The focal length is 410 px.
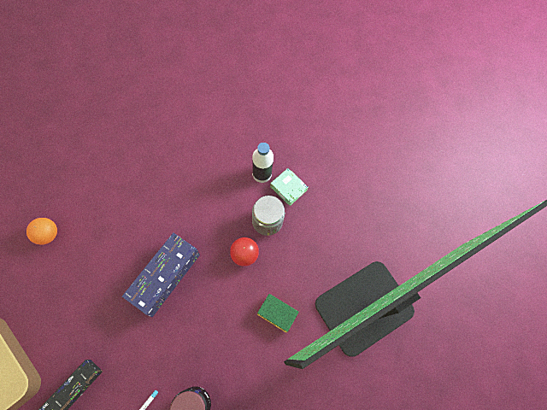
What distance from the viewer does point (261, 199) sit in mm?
1060

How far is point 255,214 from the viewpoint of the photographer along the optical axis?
1.05 m

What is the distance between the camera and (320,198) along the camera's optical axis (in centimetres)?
117.5

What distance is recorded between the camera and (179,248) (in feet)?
3.40

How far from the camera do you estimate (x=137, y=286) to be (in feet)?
3.27

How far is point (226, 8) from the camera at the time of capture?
4.578ft

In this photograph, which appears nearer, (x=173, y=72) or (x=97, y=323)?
(x=97, y=323)

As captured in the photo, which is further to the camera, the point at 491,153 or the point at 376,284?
the point at 491,153

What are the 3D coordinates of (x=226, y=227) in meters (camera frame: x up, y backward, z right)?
(-0.062, -1.132, -0.129)

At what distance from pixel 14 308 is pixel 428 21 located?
59.94 inches

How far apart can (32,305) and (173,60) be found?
31.98 inches

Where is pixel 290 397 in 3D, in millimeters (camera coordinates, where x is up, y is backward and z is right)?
(-462, -995, 40)

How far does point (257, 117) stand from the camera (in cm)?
125.6

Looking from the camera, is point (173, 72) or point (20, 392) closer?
point (20, 392)

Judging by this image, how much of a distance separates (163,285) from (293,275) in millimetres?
332

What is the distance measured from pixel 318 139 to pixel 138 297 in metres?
0.67

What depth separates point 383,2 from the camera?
1.44 m
